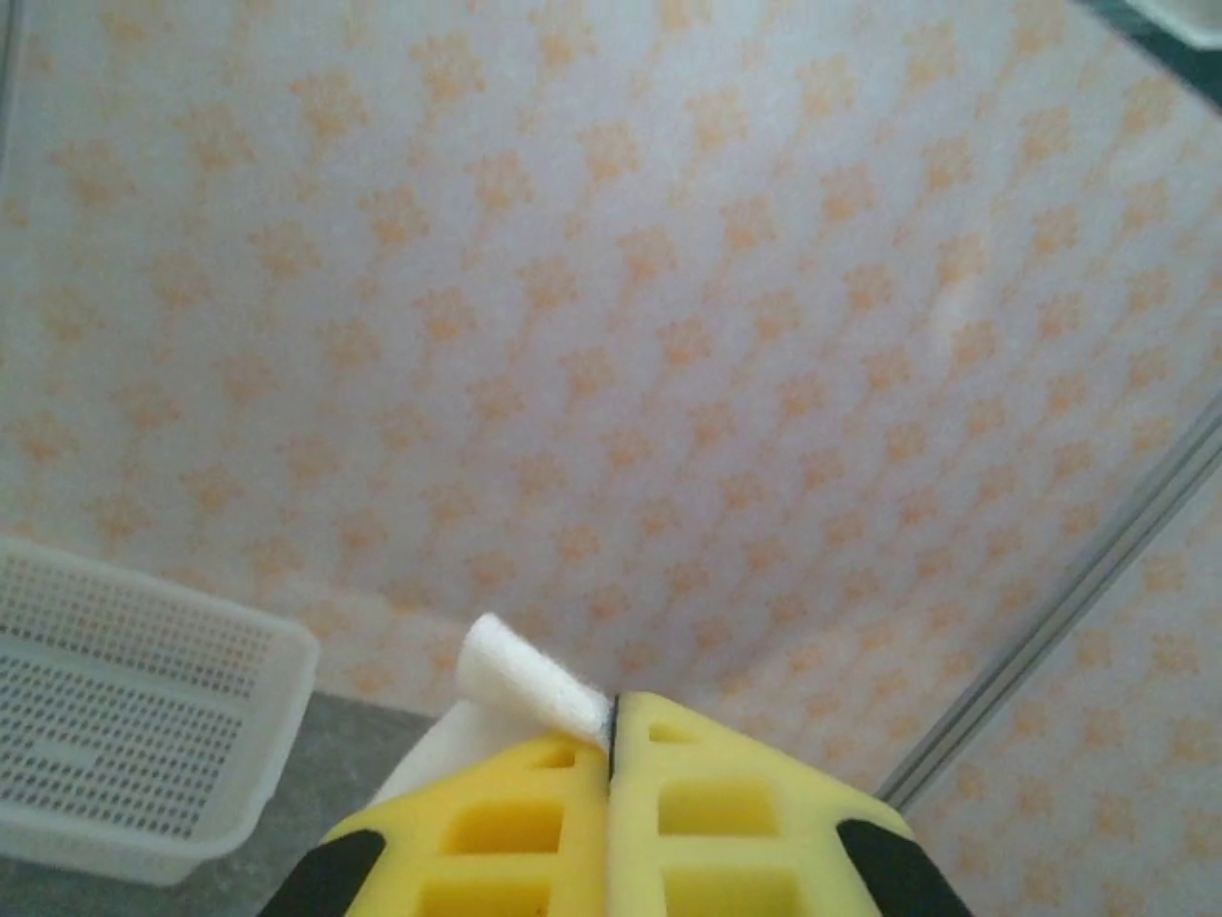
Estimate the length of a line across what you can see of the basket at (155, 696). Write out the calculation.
Real span ≈ 25.3 cm
Edges: (98, 873), (162, 582)
Span in the image = √((162 − 98)² + (873 − 582)²) = 298 px
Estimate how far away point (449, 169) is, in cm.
61.3
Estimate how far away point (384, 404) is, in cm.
69.9
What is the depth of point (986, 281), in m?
0.738
